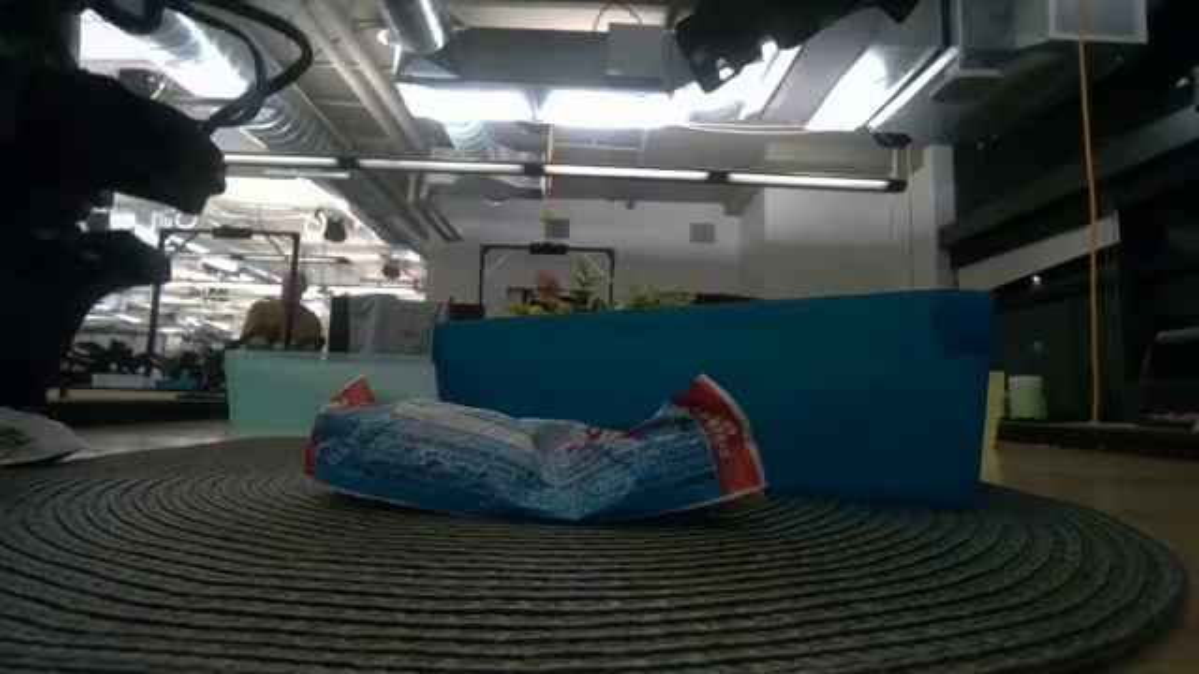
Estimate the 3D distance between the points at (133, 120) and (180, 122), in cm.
1.6
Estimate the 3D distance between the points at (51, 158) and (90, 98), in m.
0.034
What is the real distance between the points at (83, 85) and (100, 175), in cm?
4.0
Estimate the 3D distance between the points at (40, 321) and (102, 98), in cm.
10.4
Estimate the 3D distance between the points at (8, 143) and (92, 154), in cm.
2.5
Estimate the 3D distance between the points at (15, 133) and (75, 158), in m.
0.022
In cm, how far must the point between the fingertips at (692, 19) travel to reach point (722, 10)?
1.9
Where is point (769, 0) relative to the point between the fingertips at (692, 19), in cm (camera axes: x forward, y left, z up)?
-0.2, -4.6, 1.0
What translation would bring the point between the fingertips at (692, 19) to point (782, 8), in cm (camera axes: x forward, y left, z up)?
-0.1, -5.5, 0.6
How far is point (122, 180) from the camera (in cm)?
27.1
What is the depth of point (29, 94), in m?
0.242
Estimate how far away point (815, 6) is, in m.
0.373
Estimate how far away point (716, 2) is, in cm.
36.2
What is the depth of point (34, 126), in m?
0.242
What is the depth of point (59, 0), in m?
0.248
